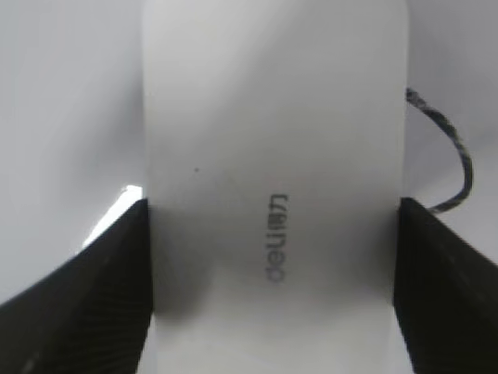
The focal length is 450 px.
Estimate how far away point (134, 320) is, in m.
0.097
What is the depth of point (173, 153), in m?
0.103
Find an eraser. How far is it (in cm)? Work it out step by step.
Location: (272, 142)
Edges: (148, 162), (402, 162)
Size in pixels = 402 - 148 = 254 px
Actual size ≈ 5.9 cm
Depth = focal length · actual size / size in pixels = 450 · 5.9 / 254 = 10.5 cm
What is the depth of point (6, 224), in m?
0.155
